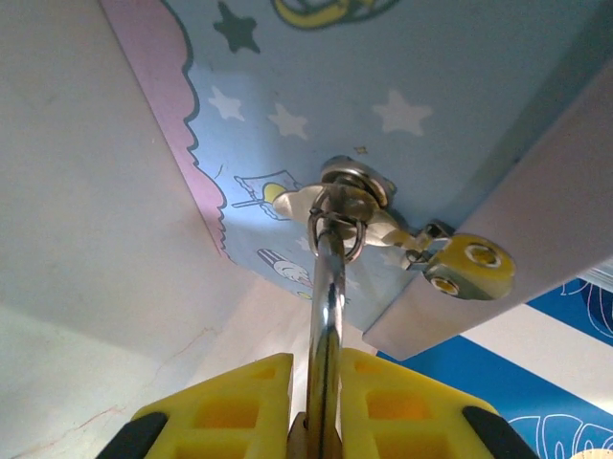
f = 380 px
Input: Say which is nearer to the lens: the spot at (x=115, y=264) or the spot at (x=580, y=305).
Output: The spot at (x=115, y=264)
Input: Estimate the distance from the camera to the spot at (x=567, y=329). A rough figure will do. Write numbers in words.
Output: Sixty-six centimetres
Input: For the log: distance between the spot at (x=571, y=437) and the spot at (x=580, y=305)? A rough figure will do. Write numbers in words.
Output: Twenty-two centimetres
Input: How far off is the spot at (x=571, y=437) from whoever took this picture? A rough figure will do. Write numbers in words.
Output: Fifty-nine centimetres
